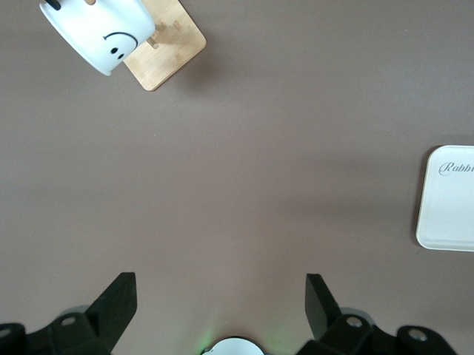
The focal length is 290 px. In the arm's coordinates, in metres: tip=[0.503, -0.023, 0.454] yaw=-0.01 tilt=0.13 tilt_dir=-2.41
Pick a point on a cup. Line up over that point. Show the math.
Cup: pixel (106, 29)
Spot straight below the gripper: (255, 171)
Error right in the image ≈ -0.146 m
Error up in the image ≈ 0.201 m
Image right, in the arm's axes = (cos(yaw), sin(yaw)) = (cos(-0.01), sin(-0.01)) = (1.000, -0.010)
Image up, in the arm's axes = (-sin(yaw), cos(yaw)) = (0.010, 1.000)
Move = error right × image right + error up × image up = -0.146 × (1.000, -0.010) + 0.201 × (0.010, 1.000) = (-0.144, 0.202) m
New position = tip + move = (0.503, -0.023) + (-0.144, 0.202) = (0.359, 0.179) m
Length of the move = √((-0.144)² + 0.202²) = 0.248 m
Lined up already (within 0.02 m)? 0.248 ≥ 0.02, so no
